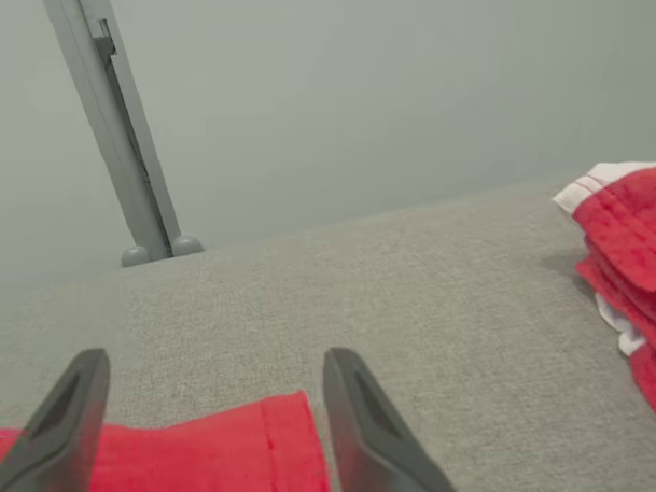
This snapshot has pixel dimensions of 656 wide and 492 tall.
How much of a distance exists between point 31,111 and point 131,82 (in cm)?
12.3

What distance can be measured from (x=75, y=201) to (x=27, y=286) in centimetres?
15.2

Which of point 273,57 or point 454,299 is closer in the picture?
point 454,299

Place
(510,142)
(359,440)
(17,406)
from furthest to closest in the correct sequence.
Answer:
(510,142)
(17,406)
(359,440)

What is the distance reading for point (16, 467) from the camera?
6.5 cm

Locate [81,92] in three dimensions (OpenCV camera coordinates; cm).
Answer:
(-27.6, -17.7, 58.6)

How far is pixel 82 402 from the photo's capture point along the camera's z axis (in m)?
0.081

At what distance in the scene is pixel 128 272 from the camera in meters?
0.352

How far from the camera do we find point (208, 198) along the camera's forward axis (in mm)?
665

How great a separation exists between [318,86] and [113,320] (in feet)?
1.382

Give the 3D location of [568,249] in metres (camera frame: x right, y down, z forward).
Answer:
(0.116, 0.003, 0.296)

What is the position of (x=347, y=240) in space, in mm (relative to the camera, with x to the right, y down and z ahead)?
(11, -3, 349)

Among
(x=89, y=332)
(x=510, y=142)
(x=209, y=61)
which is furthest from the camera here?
(x=510, y=142)

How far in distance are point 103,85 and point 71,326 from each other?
1.309 ft

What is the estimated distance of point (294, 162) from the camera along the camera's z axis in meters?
0.665

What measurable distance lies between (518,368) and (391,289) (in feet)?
0.257

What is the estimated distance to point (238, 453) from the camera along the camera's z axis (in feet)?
0.538

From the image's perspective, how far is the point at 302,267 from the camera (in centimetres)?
31.7

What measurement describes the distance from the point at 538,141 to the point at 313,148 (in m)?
0.259

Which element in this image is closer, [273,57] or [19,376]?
[19,376]

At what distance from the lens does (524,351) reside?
225 mm

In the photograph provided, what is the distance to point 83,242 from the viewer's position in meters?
0.662

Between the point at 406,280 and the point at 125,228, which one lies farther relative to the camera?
the point at 125,228
